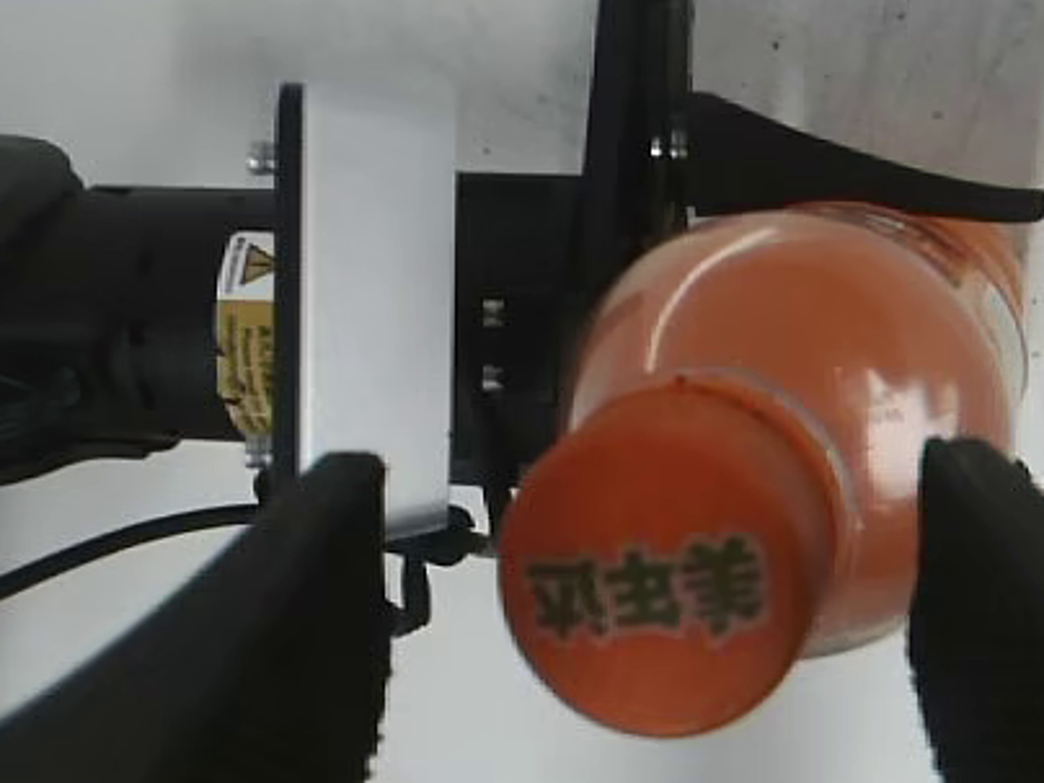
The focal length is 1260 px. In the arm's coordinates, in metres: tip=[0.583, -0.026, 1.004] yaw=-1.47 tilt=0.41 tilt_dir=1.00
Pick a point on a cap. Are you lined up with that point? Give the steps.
Cap: pixel (665, 593)
Spot straight below the gripper: (653, 544)
Offset right in the picture ≈ 0.005 m
Offset up in the picture ≈ -0.001 m
Picture right, in the arm's axes = (cos(yaw), sin(yaw)) = (cos(-1.47), sin(-1.47)) = (0.101, -0.995)
Picture up, in the arm's axes = (-sin(yaw), cos(yaw)) = (0.995, 0.101)
Move = offset right × picture right + offset up × picture up = 0.005 × (0.101, -0.995) + (-0.001) × (0.995, 0.101) = (0.000, -0.005) m
Goal = tip + move = (0.583, -0.026) + (0.000, -0.005) = (0.583, -0.031) m
Distance to move = √(0.000² + (-0.005)²) = 0.005 m
Lined up (within 0.02 m)? 0.005 < 0.02, so yes
